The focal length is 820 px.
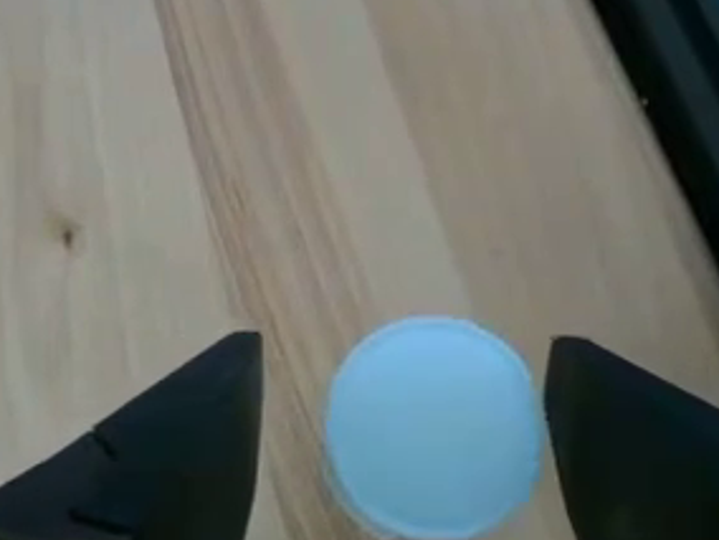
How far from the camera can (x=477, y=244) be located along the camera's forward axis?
17.1 cm

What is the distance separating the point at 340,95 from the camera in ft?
0.602

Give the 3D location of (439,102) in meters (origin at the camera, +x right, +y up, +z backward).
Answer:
(0.018, 0.037, -0.183)

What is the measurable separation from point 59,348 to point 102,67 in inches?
2.63

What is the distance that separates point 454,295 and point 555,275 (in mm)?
21

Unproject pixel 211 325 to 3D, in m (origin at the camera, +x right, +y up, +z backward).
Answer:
(-0.031, -0.011, -0.168)

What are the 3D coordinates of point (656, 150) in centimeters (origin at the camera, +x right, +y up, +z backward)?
(6.4, 2.6, -17.8)

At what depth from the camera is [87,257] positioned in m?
0.173

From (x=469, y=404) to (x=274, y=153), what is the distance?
0.319 feet

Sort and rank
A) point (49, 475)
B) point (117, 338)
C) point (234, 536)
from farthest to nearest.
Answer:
1. point (117, 338)
2. point (234, 536)
3. point (49, 475)

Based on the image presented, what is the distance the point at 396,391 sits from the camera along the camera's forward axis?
98mm

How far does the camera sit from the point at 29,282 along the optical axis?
17.2 cm

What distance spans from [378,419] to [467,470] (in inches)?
0.46

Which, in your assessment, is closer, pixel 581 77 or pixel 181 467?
pixel 181 467

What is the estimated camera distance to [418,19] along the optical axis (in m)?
0.190

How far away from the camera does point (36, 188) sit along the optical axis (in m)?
0.178

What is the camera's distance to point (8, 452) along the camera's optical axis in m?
0.161

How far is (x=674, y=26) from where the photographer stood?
18.4cm

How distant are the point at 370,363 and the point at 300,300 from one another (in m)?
0.071

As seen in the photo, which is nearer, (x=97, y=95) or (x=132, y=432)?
(x=132, y=432)

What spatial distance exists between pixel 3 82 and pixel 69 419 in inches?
3.23

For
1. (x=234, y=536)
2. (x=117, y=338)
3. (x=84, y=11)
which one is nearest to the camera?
(x=234, y=536)

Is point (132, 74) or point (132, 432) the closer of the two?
point (132, 432)
